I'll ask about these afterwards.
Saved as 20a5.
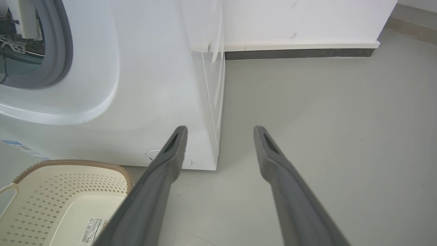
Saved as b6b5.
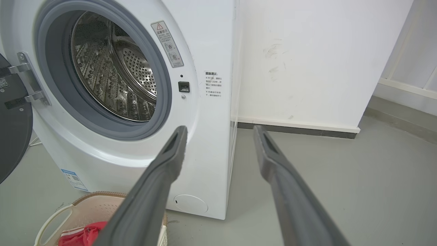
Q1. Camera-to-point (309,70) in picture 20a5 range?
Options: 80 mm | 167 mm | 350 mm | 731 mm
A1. 731 mm

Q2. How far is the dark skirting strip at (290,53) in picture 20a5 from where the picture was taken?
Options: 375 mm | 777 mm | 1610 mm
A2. 777 mm

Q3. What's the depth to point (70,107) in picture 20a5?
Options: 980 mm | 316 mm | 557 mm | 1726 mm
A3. 316 mm

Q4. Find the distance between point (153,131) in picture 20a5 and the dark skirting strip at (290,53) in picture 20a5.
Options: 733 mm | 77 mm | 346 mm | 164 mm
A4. 733 mm

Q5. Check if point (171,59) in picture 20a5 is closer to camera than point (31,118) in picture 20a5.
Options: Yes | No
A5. Yes

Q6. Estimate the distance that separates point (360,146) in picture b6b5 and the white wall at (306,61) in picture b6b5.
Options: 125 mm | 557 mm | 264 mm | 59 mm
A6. 557 mm

